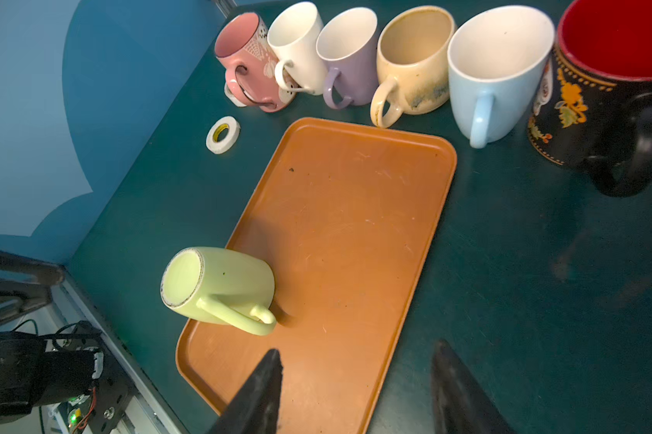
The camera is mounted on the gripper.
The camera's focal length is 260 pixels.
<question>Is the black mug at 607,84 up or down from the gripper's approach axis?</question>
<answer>Up</answer>
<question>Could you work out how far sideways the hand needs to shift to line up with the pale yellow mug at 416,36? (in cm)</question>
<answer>Right 9.1 cm</answer>
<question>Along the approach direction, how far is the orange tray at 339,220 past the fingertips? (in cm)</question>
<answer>Around 24.4 cm</answer>
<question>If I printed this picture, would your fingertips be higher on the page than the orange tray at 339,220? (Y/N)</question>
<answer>N</answer>
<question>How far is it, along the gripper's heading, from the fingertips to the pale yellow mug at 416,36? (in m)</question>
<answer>Around 0.325 m</answer>
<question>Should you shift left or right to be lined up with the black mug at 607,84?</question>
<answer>Right</answer>
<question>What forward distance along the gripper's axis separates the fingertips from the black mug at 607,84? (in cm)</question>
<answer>Around 14.6 cm</answer>
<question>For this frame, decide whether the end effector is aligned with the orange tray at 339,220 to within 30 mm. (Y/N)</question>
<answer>N</answer>
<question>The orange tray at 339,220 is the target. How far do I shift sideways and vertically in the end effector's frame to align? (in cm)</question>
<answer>Left 0.6 cm; down 7.1 cm</answer>
